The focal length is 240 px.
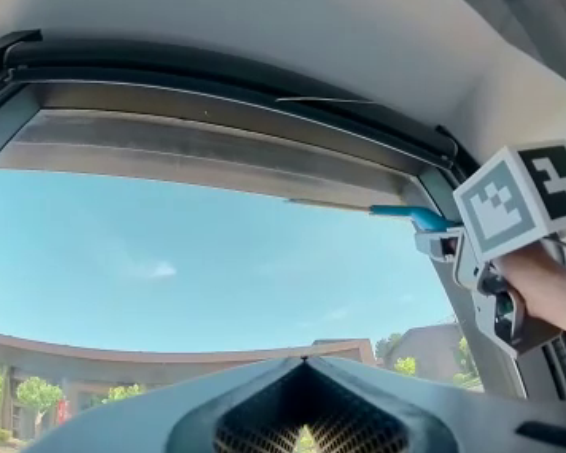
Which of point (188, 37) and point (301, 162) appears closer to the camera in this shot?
point (188, 37)

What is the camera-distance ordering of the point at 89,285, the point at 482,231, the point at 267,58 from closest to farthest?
the point at 482,231 < the point at 89,285 < the point at 267,58

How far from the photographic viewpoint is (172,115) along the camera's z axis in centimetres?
35.6

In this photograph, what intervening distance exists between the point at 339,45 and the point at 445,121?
1.097 feet

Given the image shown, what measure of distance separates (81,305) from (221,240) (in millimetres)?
231

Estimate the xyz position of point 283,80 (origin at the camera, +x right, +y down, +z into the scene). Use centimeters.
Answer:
(-0.1, -21.4, 32.3)

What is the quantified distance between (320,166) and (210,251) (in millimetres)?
284

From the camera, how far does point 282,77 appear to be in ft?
1.062

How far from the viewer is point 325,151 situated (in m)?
0.457

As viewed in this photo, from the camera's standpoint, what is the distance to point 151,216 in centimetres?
36.9

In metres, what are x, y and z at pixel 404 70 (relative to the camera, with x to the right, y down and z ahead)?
(0.240, -0.321, 0.407)

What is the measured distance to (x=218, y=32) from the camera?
339 millimetres

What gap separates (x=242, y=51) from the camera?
370 mm

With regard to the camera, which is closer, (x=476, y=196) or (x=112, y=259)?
(x=476, y=196)

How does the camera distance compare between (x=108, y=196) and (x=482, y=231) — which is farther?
(x=108, y=196)

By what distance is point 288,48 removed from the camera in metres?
0.373

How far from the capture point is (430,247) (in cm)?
23.9

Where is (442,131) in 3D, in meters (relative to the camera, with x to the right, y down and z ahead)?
(0.391, -0.244, 0.505)

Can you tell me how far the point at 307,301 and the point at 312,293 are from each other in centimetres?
1.7

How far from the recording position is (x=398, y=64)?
1.303ft

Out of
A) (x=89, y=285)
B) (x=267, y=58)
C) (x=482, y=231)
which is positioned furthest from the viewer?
(x=267, y=58)

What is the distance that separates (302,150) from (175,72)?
26.0cm

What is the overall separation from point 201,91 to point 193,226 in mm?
204
